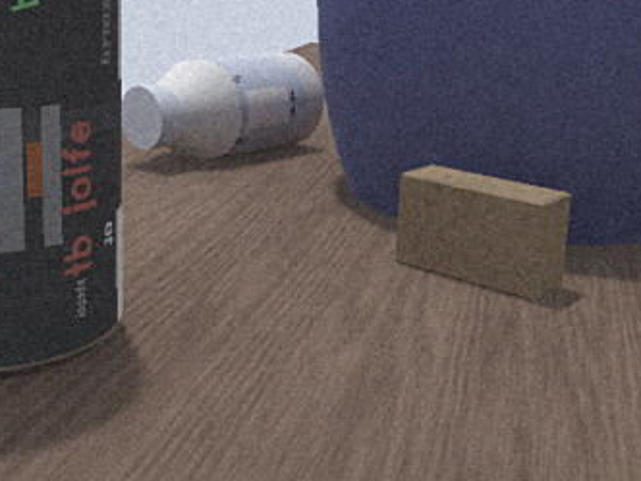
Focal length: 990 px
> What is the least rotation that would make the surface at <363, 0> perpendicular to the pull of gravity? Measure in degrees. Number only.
89
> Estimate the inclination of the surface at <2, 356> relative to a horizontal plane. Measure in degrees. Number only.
90
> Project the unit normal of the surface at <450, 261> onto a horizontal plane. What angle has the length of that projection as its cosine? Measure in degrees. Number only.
0
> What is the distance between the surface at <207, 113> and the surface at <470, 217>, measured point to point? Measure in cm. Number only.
18.1
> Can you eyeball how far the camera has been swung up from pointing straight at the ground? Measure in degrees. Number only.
73
